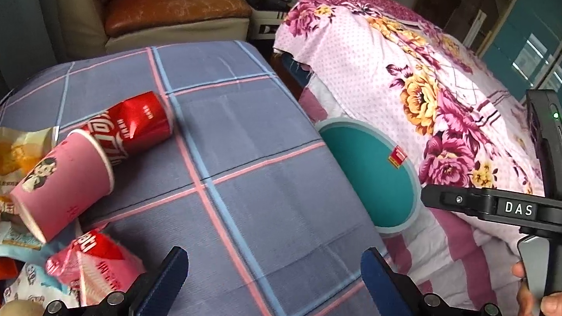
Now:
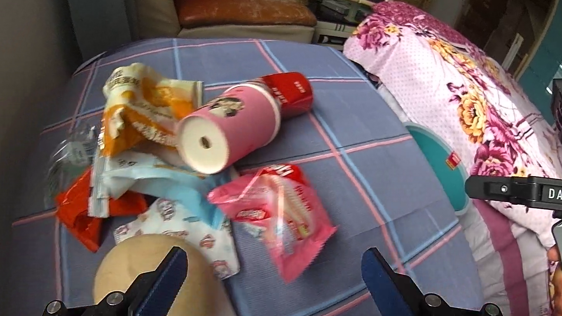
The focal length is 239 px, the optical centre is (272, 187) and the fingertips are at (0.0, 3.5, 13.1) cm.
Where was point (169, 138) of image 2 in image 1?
[14, 208]
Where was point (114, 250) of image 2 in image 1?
[2, 312]
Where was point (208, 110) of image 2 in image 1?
[22, 183]
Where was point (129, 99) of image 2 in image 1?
out of view
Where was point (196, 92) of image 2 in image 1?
[51, 141]
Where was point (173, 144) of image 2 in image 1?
[18, 213]
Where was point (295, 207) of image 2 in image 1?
[98, 288]
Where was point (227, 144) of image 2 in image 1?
[34, 221]
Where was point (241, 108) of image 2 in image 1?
[52, 172]
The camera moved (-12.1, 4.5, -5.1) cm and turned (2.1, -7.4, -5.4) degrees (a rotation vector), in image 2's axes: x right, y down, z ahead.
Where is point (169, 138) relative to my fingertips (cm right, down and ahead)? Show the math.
Same point in image 1: (14, 208)
Lens distortion: too large to triangulate
Depth: about 19.4 cm
Right of the camera: about -9.1 cm
Down from the camera: about -4.4 cm
Offset = (right, down, depth) - fingertips = (-9.1, -4.4, 19.4) - (0.0, 3.5, 13.1) = (-9.1, -7.9, 6.3) cm
Between the fingers? no
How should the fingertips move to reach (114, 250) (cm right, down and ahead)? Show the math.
Same point in image 1: (2, 312)
Lens distortion: too large to triangulate
Depth: about 14.6 cm
Right of the camera: about -11.8 cm
Down from the camera: about 4.7 cm
Offset = (right, down, depth) - fingertips = (-11.8, 4.7, 14.6) - (0.0, 3.5, 13.1) = (-11.8, 1.2, 1.5) cm
Between the fingers? no
